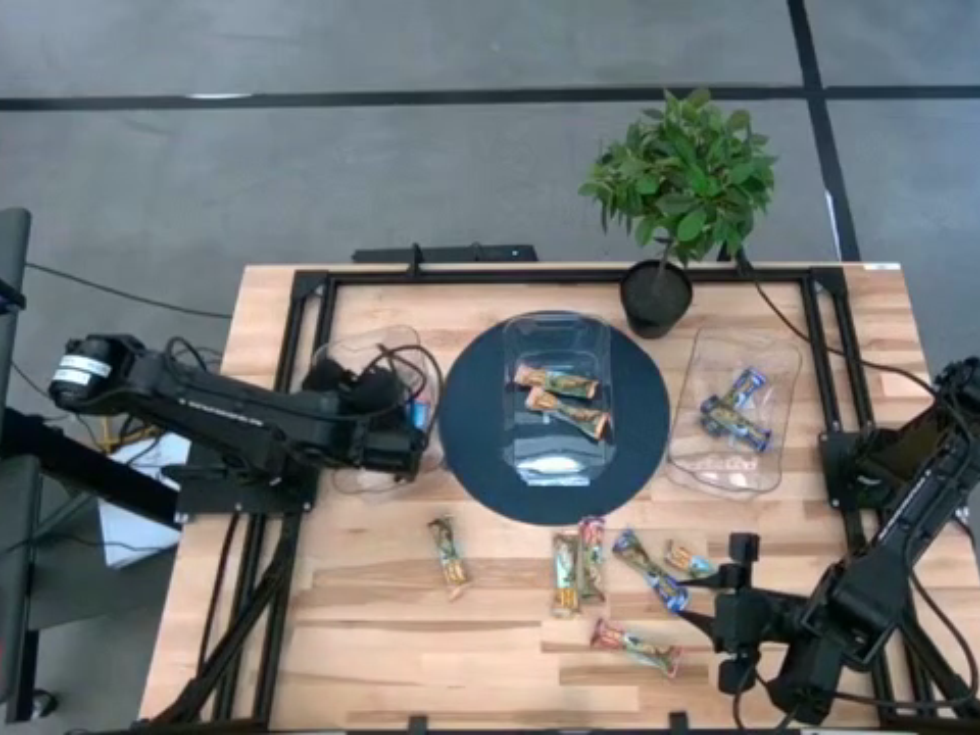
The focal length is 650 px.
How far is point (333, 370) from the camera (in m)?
0.90
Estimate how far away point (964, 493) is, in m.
0.63
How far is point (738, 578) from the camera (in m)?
0.78
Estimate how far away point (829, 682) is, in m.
0.64
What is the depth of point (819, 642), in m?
0.68
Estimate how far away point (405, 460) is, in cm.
80.9
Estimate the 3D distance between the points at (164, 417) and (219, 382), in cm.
12.4
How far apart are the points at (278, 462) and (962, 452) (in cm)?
84.2
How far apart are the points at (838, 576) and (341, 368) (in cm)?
67.7
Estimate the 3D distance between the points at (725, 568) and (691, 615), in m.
0.08
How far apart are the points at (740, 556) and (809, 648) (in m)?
0.12
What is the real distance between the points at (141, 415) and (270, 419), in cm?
17.2
